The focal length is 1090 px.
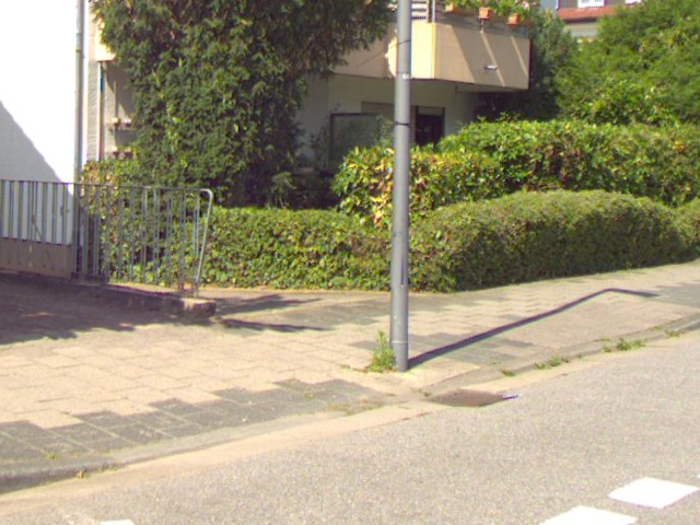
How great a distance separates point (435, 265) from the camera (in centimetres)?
1253

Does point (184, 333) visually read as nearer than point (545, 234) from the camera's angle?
Yes

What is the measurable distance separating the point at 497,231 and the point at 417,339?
399cm

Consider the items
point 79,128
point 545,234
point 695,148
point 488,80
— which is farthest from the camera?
point 488,80

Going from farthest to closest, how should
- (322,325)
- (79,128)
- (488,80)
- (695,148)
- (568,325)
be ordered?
(488,80) → (695,148) → (79,128) → (568,325) → (322,325)

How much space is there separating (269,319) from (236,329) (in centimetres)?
67

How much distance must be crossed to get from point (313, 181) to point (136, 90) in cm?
314

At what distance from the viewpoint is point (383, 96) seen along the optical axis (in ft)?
67.8

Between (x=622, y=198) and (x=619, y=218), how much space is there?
343 millimetres

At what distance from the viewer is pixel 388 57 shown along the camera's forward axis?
1861 cm

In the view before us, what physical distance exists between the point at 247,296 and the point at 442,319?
218 cm

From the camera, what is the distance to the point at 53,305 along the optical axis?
9.51 m

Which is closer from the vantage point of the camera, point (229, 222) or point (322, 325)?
point (322, 325)

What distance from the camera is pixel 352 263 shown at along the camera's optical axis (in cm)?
1292

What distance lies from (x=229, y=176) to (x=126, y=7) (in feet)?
8.43

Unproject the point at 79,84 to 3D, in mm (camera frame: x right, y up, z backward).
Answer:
(-3897, 2487, -15477)

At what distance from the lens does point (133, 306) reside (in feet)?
32.4

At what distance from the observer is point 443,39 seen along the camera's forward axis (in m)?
18.8

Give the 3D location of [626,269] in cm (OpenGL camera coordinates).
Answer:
(335, -5, -1508)

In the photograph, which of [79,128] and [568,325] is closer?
[568,325]

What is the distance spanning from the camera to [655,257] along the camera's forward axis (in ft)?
54.8

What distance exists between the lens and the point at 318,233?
43.0ft

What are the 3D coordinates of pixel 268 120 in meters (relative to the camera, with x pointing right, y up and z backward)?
(-1.02, 1.72, -13.93)
